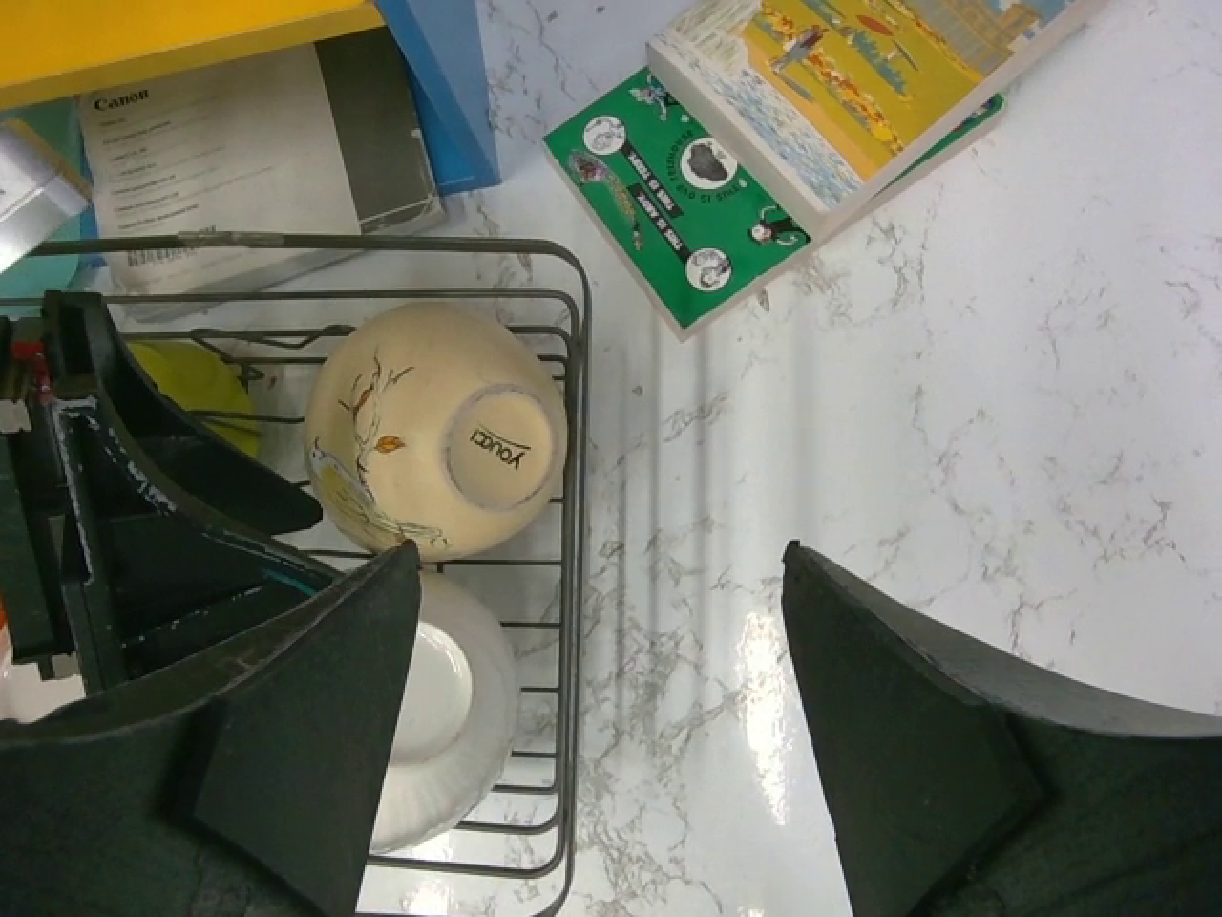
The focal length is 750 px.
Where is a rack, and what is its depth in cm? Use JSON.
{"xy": [506, 860], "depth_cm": 36.6}
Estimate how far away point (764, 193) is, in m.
0.37
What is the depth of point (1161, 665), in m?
0.35
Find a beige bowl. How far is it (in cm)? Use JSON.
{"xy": [434, 419], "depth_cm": 26.7}
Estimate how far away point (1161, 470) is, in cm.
35.7
